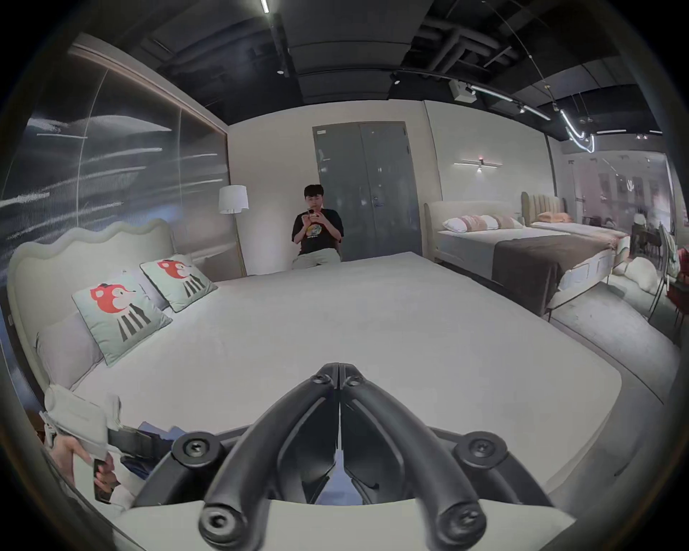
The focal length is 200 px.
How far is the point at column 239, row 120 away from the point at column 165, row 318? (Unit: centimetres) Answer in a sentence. From the point at column 239, row 120 to the point at column 165, row 318 it is 334.9 cm.
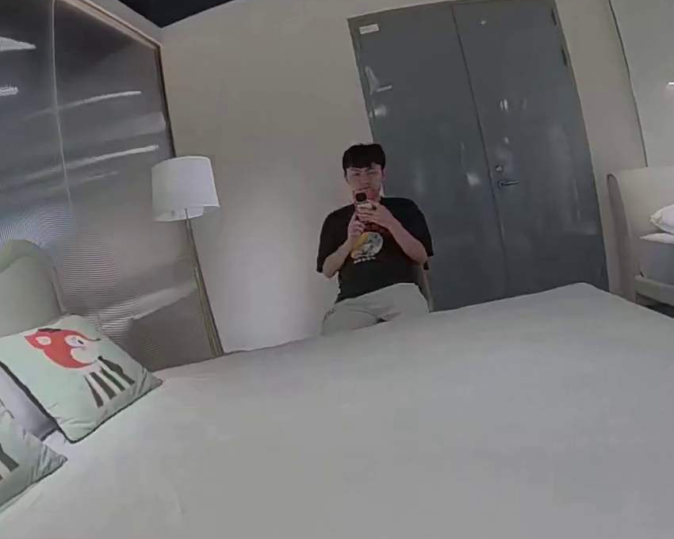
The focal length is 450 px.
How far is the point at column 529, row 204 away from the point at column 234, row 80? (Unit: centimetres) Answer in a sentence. From the point at column 529, row 204 to the point at column 234, row 80 it is 224.4 cm.
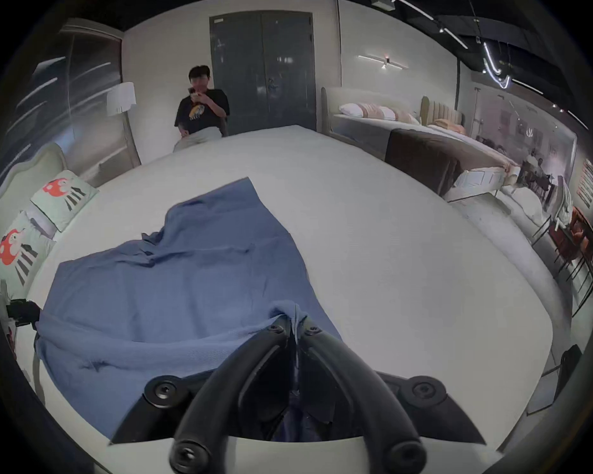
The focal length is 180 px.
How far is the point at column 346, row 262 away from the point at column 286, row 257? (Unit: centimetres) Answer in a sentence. From the point at column 346, row 262 to the point at column 286, row 257 it is 7.0 cm.
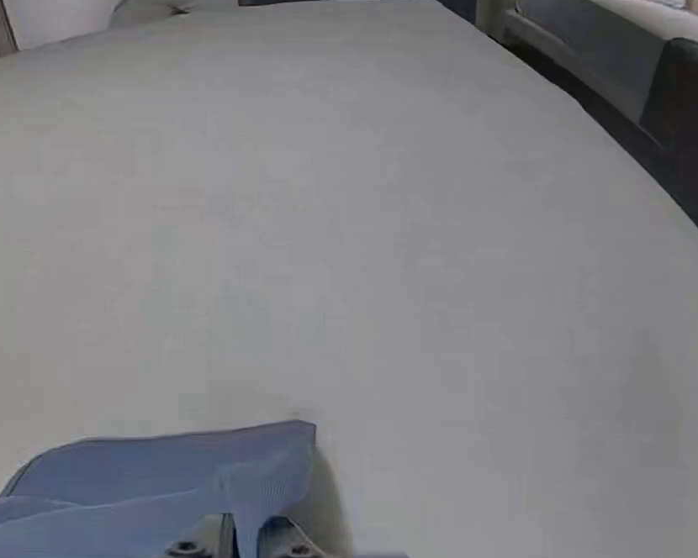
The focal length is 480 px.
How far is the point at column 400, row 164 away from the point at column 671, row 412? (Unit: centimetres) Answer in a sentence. From the point at column 400, row 164 to the point at column 671, row 412 it is 34.2 cm.
